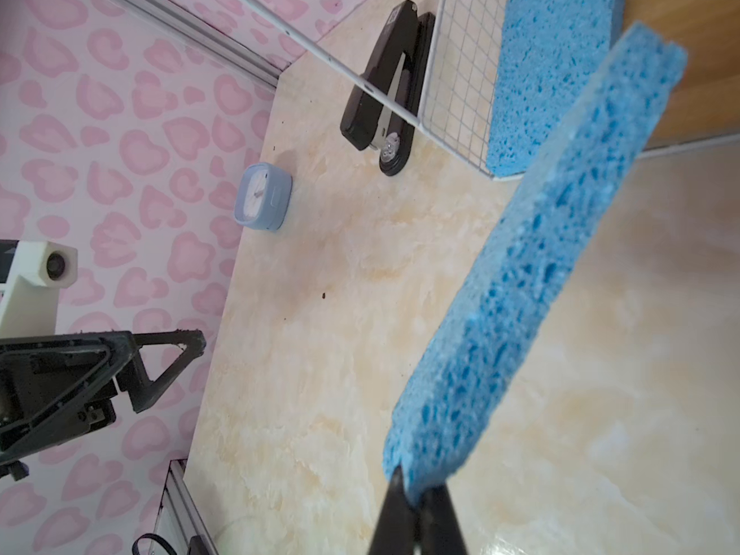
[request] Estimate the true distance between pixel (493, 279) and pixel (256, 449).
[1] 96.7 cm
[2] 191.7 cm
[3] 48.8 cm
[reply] 3
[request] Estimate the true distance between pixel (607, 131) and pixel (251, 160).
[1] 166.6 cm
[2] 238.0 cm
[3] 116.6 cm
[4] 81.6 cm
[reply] 4
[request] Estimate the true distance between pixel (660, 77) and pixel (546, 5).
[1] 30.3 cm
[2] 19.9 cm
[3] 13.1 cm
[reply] 2
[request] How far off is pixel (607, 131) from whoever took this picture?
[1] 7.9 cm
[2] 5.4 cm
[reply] 1
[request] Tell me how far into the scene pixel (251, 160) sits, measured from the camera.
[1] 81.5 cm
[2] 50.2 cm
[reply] 1
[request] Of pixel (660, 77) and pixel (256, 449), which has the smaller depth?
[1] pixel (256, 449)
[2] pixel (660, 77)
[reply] 2
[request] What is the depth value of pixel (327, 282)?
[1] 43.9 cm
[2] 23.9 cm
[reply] 1
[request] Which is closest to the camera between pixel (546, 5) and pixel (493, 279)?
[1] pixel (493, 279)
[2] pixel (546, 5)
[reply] 1
